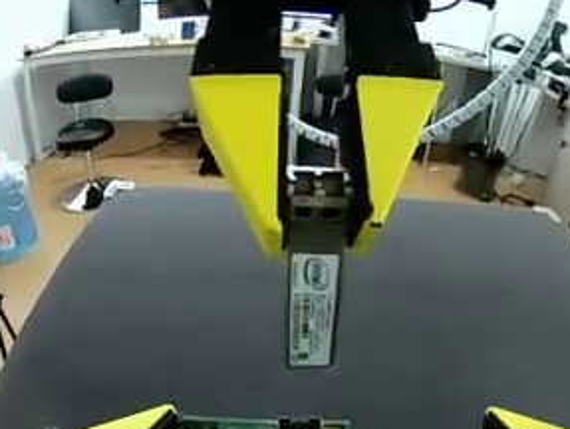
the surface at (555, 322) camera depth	14.8 inches
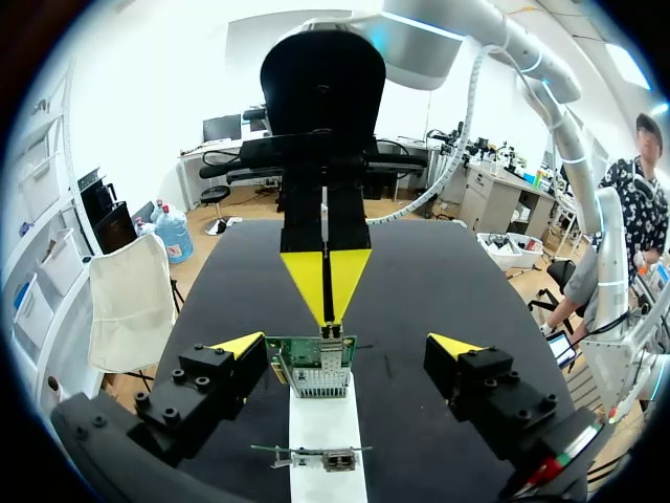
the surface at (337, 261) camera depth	4.7 inches
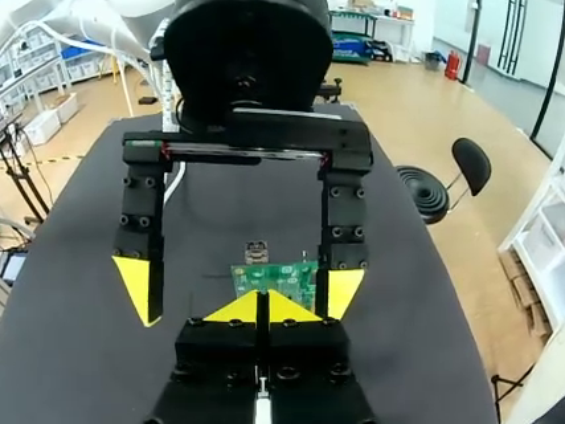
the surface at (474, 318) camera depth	38.2 inches
